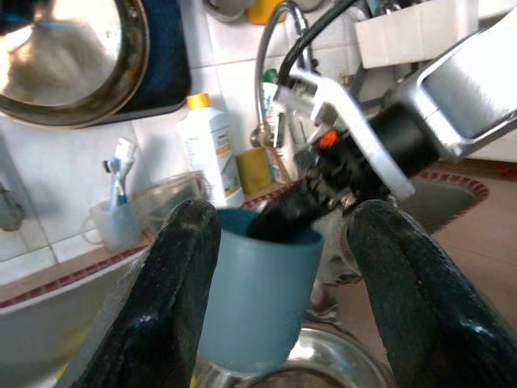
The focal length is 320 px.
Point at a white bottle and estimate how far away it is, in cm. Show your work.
Location: (205, 128)
Edges: (187, 155), (232, 147)
Span in the image = sqrt((232 - 187)^2 + (155 - 147)^2) = 46 px
True span: about 8.5 cm
Depth = focal length * true span / span in the image = 320 * 8.5 / 46 = 59.1 cm
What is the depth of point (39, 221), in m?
0.528
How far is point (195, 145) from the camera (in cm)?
58.0
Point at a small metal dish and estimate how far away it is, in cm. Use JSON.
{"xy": [325, 359], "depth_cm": 26.7}
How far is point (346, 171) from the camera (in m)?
0.200
